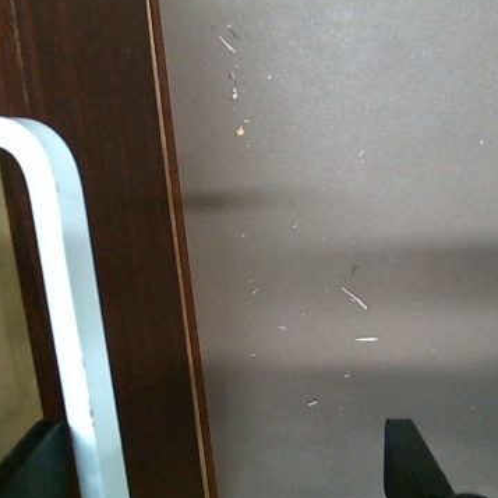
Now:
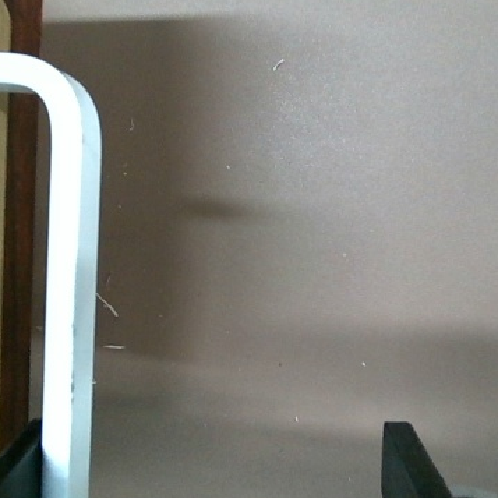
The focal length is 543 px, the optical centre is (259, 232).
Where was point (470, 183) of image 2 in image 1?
out of view
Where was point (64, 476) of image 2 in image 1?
moved
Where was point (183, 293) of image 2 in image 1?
[442, 279]
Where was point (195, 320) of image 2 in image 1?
[458, 304]
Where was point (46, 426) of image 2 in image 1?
moved
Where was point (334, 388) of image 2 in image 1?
out of view
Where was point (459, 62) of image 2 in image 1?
out of view
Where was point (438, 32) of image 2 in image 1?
out of view
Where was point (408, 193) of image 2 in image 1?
out of view
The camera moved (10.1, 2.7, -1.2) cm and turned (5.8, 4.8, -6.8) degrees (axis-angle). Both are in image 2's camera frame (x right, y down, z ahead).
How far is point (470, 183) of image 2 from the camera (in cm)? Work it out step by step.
In image 1: out of view, so can't triangulate
Depth ≈ 24.8 cm
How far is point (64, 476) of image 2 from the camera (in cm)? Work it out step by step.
In image 1: it moved, so can't triangulate
Depth ≈ 12.9 cm
